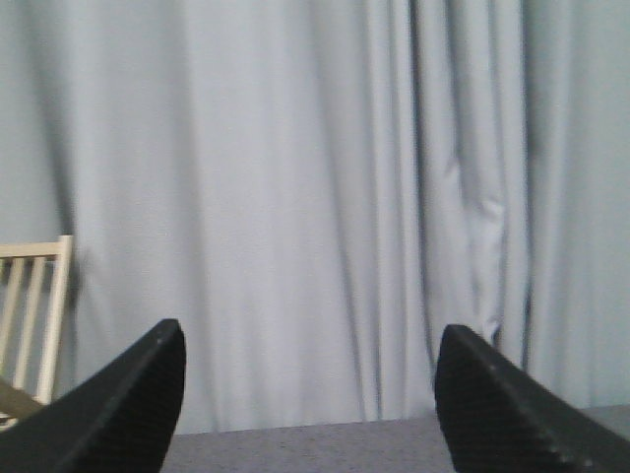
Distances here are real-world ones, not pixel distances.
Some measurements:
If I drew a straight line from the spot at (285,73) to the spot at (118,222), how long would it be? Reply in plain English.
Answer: 26.8 cm
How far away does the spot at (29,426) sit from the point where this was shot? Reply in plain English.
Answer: It's 6.9 cm away.
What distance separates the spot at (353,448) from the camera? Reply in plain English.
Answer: Roughly 62.0 cm from the viewpoint.
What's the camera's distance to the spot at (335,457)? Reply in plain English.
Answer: Close to 60.3 cm.
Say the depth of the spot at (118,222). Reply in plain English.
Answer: The spot at (118,222) sits about 58.5 cm away.
